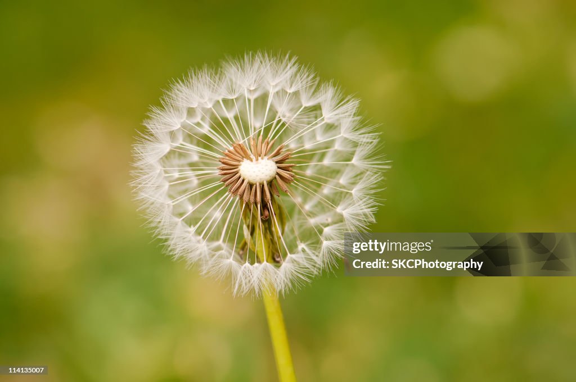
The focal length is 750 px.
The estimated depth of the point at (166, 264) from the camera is 18.8 cm.
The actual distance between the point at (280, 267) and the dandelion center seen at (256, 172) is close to 1.7 cm.
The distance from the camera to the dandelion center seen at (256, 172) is 12.5 cm.
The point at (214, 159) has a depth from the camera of 14.6 cm.
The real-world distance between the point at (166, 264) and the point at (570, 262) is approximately 9.7 cm.
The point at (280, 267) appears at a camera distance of 12.9 cm.
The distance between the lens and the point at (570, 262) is 17.3 cm.
